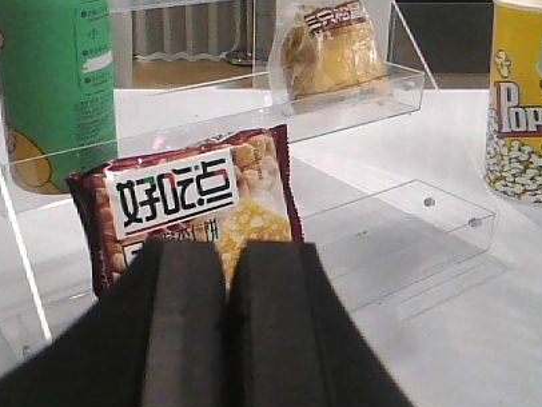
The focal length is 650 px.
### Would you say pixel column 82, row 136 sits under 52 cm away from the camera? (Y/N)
Y

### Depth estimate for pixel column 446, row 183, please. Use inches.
25.6 in

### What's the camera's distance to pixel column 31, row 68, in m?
0.346 m

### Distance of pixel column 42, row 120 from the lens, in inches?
14.1 in

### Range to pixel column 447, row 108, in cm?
85.6 cm

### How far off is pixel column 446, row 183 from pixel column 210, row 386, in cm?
60.1 cm

